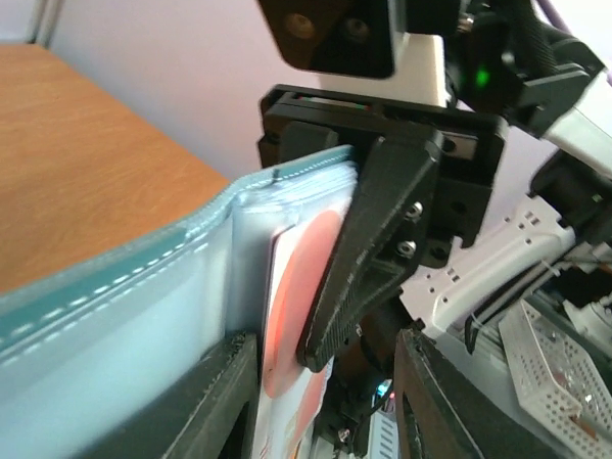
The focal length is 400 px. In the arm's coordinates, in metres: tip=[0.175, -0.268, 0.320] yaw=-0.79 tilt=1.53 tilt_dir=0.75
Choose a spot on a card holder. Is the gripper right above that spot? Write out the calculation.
Card holder: pixel (98, 336)
Going straight down, the gripper lands at: (276, 405)
Error right in the image ≈ -0.045 m
Error up in the image ≈ -0.026 m (as if seen from straight overhead; perspective puts the point's pixel above the landing spot)
Image right, in the arm's axes = (cos(yaw), sin(yaw)) = (cos(-0.79), sin(-0.79)) = (0.704, -0.710)
Image up, in the arm's axes = (-sin(yaw), cos(yaw)) = (0.710, 0.704)
Move = error right × image right + error up × image up = -0.045 × (0.704, -0.710) + (-0.026) × (0.710, 0.704) = (-0.050, 0.014) m
New position = tip + move = (0.175, -0.268) + (-0.050, 0.014) = (0.125, -0.254) m
Length of the move = √((-0.050)² + 0.014²) = 0.052 m
Lined up (within 0.02 m)? 0.052 ≥ 0.02, so no
